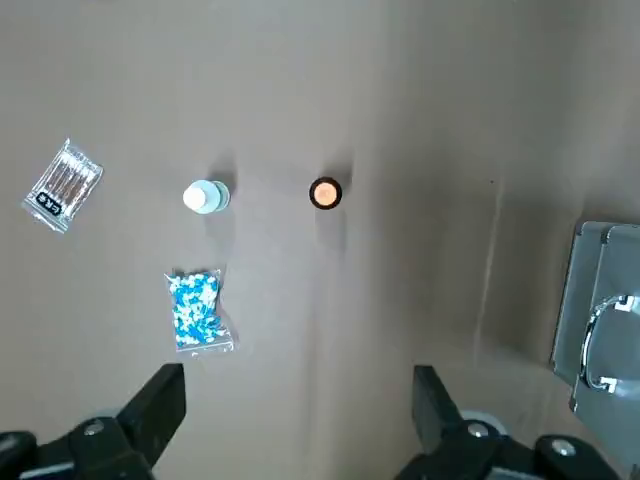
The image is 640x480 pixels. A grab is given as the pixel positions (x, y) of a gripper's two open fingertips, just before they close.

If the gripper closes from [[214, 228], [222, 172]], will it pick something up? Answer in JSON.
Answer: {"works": false, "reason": "slips"}

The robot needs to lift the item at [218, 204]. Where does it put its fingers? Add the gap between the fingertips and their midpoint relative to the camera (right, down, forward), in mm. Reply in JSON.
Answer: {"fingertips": [[202, 174], [206, 220]], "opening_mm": 62, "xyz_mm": [-159, -65, 526]}

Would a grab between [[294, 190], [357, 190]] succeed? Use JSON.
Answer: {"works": true}

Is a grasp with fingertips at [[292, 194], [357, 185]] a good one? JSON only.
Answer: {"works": true}

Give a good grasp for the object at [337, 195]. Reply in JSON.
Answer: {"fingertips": [[307, 178], [345, 206]]}

